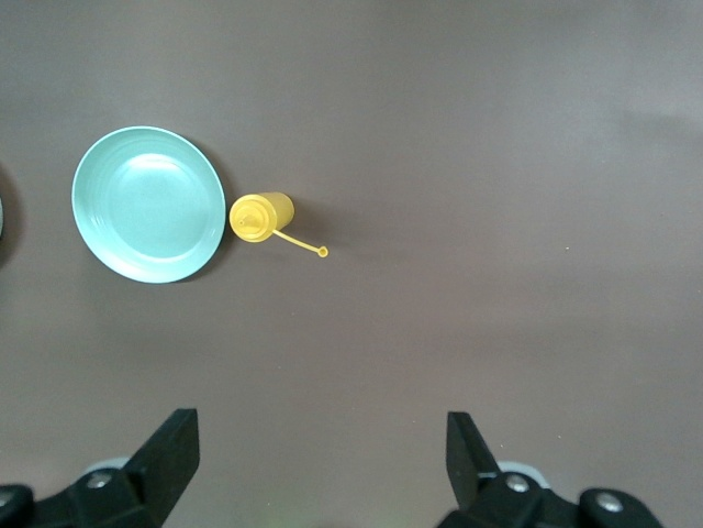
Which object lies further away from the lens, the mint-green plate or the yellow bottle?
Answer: I think the mint-green plate.
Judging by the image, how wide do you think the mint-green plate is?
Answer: It measures about 19.4 cm.
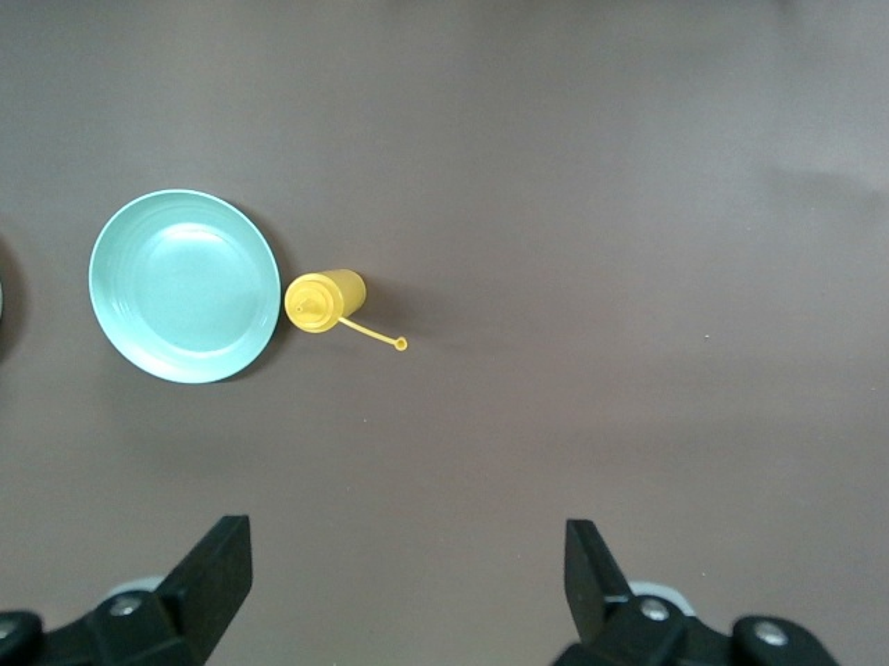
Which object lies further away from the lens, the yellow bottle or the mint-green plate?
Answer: I think the mint-green plate.
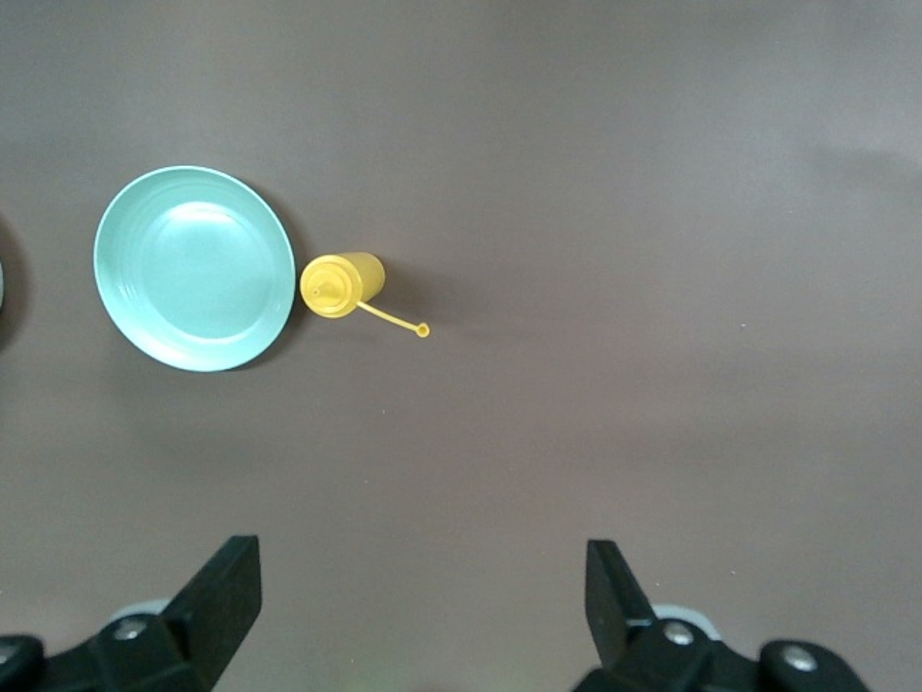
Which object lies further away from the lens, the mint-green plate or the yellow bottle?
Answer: I think the mint-green plate.
